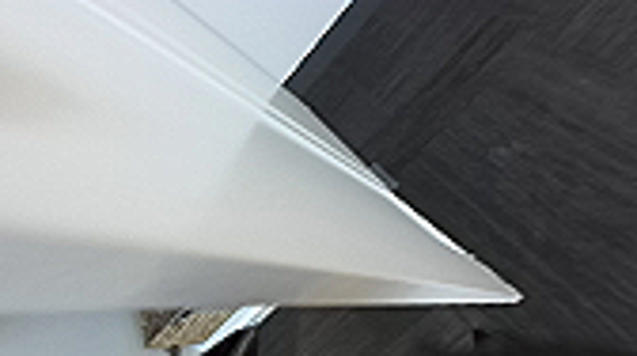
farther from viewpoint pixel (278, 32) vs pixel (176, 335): pixel (278, 32)
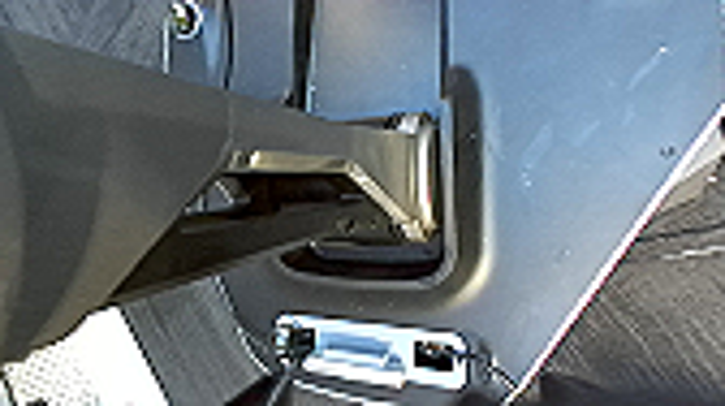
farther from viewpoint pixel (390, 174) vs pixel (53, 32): pixel (53, 32)
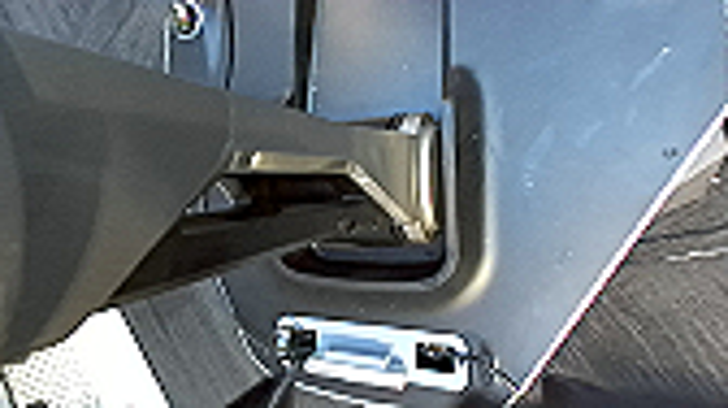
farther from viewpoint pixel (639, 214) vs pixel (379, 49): pixel (379, 49)
